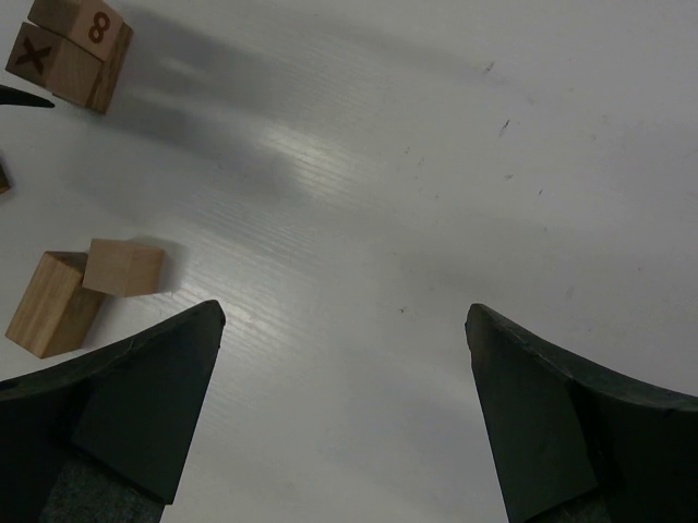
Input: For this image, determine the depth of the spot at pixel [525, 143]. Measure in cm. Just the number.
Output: 24.7
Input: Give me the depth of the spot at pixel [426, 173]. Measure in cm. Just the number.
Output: 25.4
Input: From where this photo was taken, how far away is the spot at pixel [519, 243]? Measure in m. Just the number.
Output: 0.247
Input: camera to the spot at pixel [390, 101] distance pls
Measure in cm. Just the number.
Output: 25.7
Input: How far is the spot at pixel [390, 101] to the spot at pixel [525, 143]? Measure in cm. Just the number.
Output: 8.3
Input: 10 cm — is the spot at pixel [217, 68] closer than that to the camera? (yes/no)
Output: No
